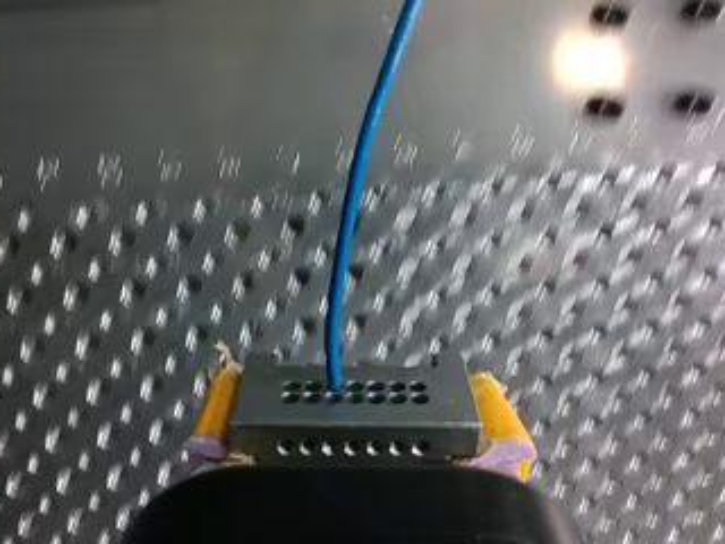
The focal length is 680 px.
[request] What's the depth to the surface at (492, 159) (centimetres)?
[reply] 23.5 cm.
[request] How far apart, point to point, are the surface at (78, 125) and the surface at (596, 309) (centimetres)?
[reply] 19.3 cm.
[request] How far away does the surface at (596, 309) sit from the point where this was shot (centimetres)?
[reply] 25.6 cm.
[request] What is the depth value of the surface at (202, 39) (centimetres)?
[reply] 21.7 cm.
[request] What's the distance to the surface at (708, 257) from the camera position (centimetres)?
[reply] 25.2 cm.
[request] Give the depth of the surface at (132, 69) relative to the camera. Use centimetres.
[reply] 21.9 cm.
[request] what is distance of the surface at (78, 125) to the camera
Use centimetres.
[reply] 22.3 cm.
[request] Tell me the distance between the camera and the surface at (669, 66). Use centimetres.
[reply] 22.9 cm.
